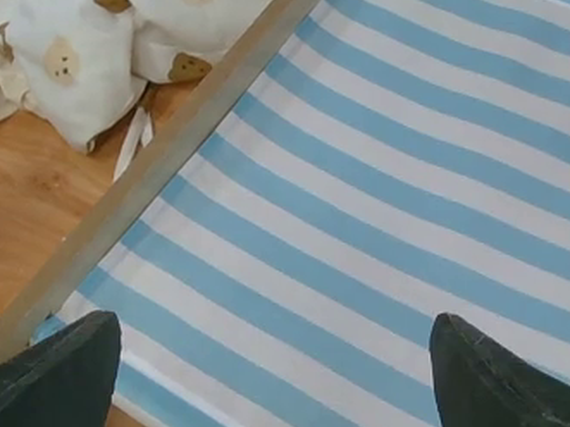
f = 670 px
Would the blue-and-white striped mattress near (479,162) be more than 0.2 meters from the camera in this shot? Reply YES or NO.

YES

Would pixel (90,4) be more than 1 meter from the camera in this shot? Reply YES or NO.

NO

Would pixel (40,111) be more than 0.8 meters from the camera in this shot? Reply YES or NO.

NO

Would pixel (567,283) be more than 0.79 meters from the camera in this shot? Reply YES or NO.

NO

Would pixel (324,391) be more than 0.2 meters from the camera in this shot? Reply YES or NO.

YES

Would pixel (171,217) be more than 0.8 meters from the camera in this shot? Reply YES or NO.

NO

